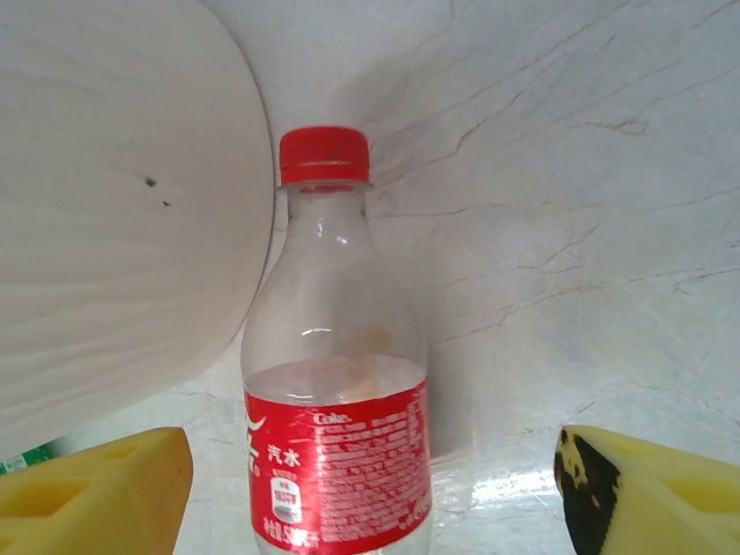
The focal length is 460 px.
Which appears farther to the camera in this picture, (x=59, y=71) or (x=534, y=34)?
(x=534, y=34)

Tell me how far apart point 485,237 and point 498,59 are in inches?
2.38

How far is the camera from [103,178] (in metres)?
0.130

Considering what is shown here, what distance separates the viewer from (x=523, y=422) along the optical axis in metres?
0.159

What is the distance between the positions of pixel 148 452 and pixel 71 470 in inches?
0.44

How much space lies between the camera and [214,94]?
0.172m

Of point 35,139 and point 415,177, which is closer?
point 35,139

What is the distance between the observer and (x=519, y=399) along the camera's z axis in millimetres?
159

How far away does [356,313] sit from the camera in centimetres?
13.1

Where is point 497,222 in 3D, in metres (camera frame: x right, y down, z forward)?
(0.046, -0.020, 0.158)

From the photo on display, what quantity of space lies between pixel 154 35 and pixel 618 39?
0.487 ft

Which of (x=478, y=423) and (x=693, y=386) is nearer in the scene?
(x=693, y=386)

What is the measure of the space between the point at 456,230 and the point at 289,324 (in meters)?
0.071

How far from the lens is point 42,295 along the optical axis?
0.397 ft

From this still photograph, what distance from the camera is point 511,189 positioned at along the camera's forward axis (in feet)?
0.509

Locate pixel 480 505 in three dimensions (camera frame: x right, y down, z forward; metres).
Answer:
(0.043, 0.085, 0.169)

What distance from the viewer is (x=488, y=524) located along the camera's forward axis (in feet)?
0.550

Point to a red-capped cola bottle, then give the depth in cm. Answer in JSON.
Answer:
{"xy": [335, 347], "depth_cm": 12.7}
